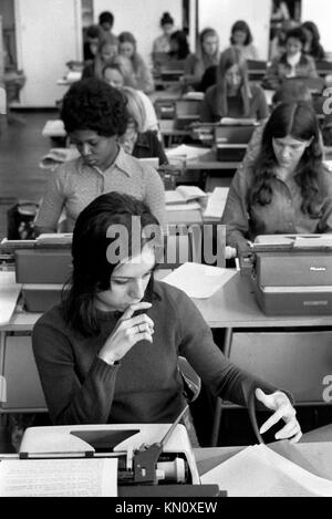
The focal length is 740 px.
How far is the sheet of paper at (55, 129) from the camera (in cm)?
534.4
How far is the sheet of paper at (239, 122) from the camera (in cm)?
451.2
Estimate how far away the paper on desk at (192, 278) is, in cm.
255.9
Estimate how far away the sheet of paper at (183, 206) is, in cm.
354.5
